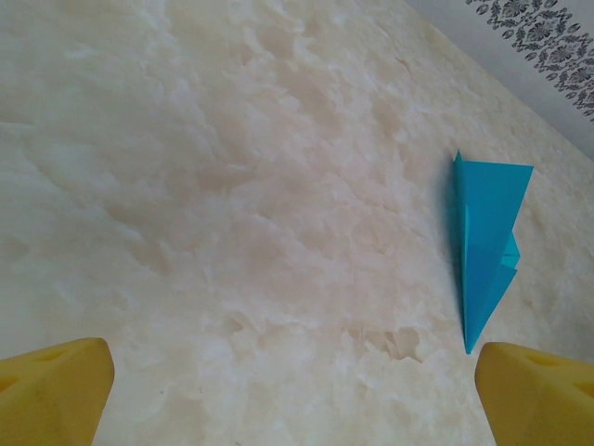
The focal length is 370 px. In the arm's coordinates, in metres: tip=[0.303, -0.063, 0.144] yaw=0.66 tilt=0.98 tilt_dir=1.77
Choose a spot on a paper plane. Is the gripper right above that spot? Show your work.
Paper plane: at (486, 244)
Going straight down, the gripper lands at: (158, 365)
Gap right in the picture ≈ 0.287 m
Gap up in the picture ≈ 0.114 m
Picture right, in the arm's axes = (cos(yaw), sin(yaw)) = (cos(0.66), sin(0.66)) = (0.790, 0.613)
Picture up, in the arm's axes = (-sin(yaw), cos(yaw)) = (-0.613, 0.790)
Move = gap right × picture right + gap up × picture up = 0.287 × (0.790, 0.613) + 0.114 × (-0.613, 0.790) = (0.157, 0.266) m
New position = tip + move = (0.303, -0.063) + (0.157, 0.266) = (0.460, 0.203) m
Distance to move = √(0.157² + 0.266²) = 0.309 m
Lined up (within 0.02 m)? 0.309 ≥ 0.02, so no
